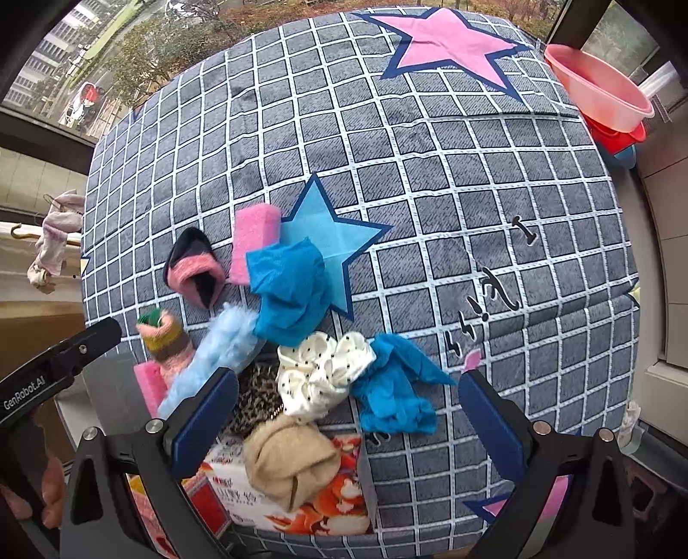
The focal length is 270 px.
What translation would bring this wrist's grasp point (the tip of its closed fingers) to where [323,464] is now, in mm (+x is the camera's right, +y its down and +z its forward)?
(-19, 94, 41)

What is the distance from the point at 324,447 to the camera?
17.8 cm

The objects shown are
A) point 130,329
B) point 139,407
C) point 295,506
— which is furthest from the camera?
point 130,329

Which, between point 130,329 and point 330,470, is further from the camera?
point 130,329

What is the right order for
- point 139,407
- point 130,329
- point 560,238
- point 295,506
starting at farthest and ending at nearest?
point 130,329 > point 139,407 > point 560,238 > point 295,506

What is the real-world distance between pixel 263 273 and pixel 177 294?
6.34 inches

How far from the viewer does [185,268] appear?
22.2cm

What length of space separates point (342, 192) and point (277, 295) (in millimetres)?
117

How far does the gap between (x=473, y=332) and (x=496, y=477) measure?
0.175m

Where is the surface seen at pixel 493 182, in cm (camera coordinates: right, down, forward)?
(14.3, -10.8, 21.3)

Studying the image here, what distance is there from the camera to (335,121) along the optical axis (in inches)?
9.60

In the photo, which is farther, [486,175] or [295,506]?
[486,175]

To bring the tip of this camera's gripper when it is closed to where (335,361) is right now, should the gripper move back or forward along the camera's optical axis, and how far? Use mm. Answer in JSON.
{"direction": "forward", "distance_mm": 69}

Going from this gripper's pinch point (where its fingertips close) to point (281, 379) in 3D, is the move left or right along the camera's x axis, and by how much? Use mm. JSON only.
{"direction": "left", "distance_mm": 57}

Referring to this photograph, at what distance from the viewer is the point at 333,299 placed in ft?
0.796

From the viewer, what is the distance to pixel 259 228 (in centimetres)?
23.0

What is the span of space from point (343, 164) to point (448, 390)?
0.238 m

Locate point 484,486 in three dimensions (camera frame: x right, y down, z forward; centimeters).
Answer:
(15.2, 21.4, 20.5)

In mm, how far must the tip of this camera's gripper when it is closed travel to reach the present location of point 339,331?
112

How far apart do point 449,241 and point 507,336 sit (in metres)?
0.103

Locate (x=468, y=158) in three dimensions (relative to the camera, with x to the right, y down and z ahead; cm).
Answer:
(12.1, -13.3, 21.7)

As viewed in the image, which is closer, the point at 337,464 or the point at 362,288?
the point at 337,464

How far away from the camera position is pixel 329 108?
0.246 metres

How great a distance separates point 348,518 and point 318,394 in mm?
122

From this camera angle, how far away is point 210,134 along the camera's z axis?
0.909 ft

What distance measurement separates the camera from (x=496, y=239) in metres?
0.214

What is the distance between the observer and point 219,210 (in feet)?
0.879
